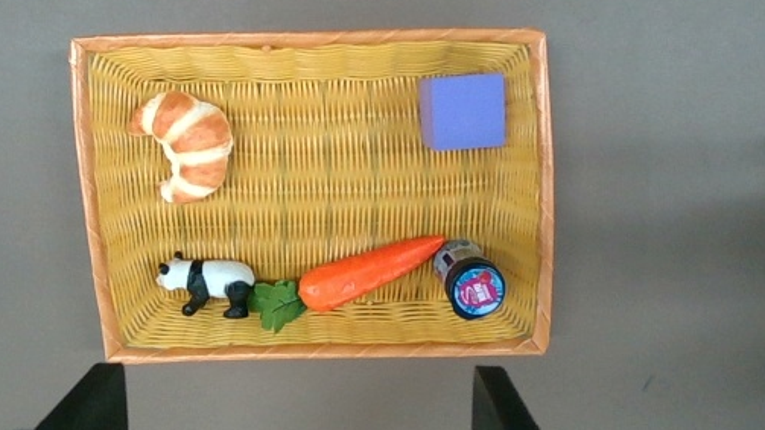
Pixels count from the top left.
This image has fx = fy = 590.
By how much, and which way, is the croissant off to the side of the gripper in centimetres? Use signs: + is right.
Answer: -11.3
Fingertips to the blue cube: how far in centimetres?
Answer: 36.2
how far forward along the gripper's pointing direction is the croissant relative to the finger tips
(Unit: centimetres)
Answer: 34.1
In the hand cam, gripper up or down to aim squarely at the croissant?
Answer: up
